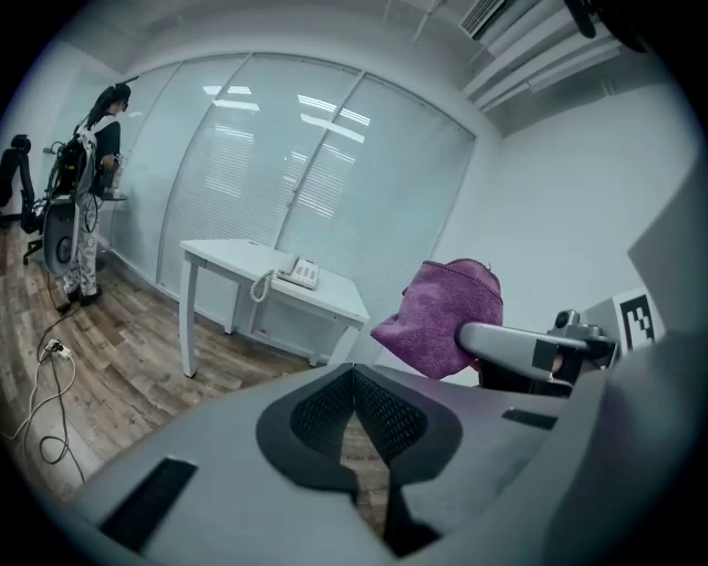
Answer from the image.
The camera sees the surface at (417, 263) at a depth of 122.3 centimetres.
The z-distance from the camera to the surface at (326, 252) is 114.9 centimetres.
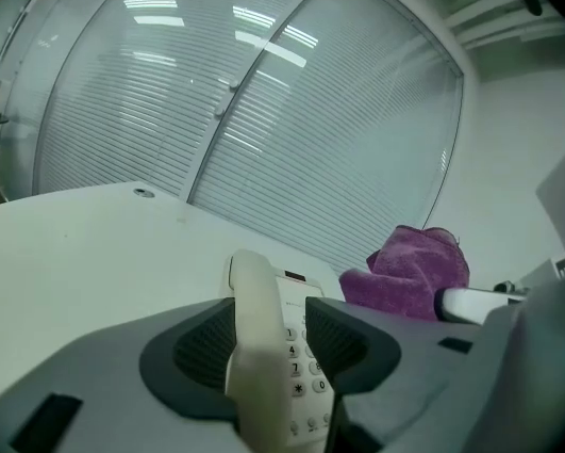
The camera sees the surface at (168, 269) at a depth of 22.1 centimetres.
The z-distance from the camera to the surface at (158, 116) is 39.8 centimetres.
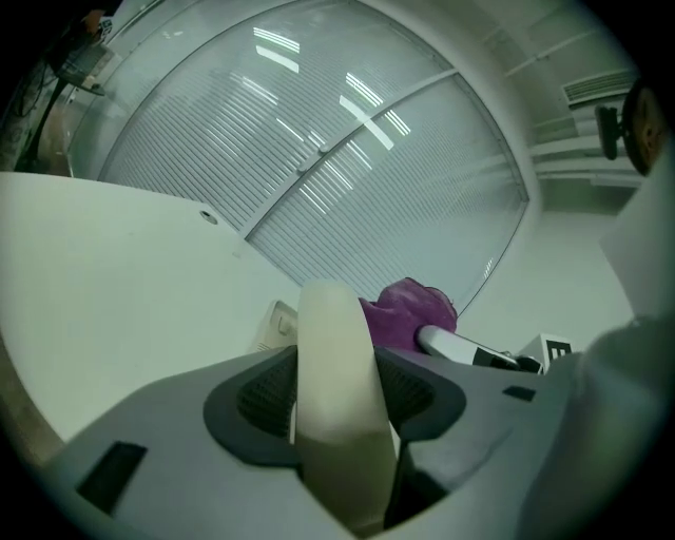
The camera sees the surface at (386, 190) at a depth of 59.0 centimetres.
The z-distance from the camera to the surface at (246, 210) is 51.0 centimetres.
